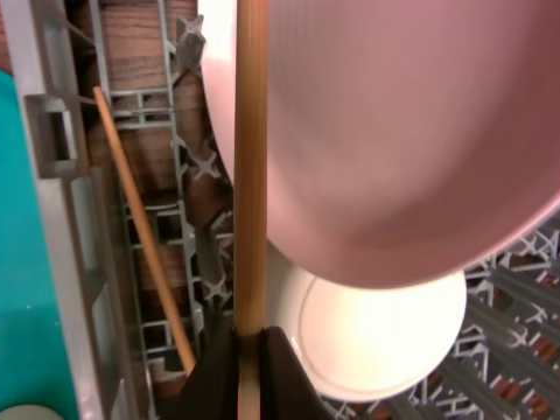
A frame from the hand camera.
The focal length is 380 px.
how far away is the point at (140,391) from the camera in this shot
0.218 metres
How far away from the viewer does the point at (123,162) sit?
0.188 metres
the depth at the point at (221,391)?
0.062 metres
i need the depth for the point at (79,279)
0.138 metres
